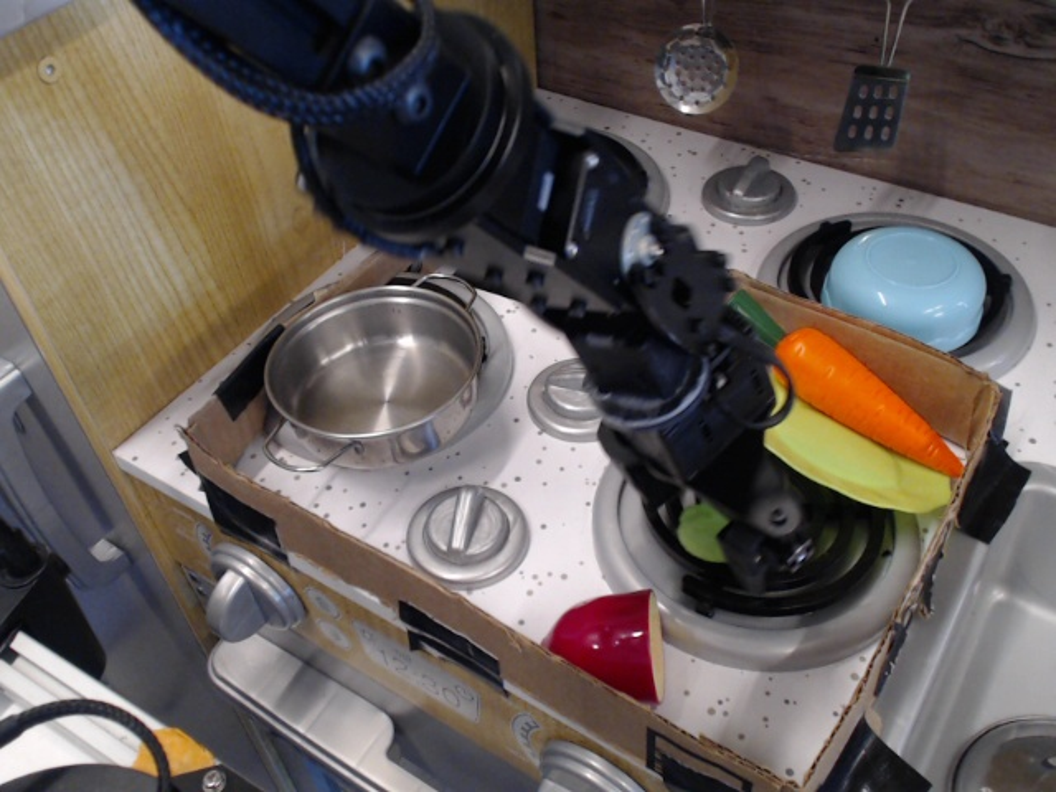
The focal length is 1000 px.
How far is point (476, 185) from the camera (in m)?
0.19
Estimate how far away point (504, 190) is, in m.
0.19
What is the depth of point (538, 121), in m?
0.22
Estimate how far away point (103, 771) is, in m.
0.27
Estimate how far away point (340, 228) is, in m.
0.23
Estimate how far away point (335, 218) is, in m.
0.22
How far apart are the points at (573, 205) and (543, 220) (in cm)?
0.9
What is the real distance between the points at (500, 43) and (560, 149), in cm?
3.8
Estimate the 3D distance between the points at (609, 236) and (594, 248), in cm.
0.7
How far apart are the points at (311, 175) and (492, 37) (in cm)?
5.2
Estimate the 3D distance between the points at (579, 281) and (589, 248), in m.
0.008
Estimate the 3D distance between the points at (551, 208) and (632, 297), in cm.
3.8
